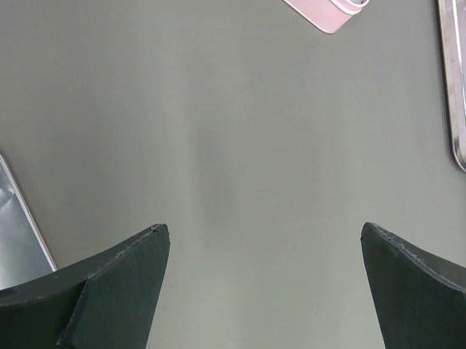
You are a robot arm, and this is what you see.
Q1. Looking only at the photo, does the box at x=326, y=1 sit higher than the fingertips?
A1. yes

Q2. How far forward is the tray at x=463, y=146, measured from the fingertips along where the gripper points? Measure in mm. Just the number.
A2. 267

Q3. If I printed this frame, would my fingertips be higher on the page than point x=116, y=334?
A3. yes

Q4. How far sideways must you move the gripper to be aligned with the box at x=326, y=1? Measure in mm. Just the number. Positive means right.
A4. 65

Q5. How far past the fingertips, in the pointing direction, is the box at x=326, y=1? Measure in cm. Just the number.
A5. 30.5

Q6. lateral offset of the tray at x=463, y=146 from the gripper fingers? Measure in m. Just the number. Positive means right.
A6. 0.279

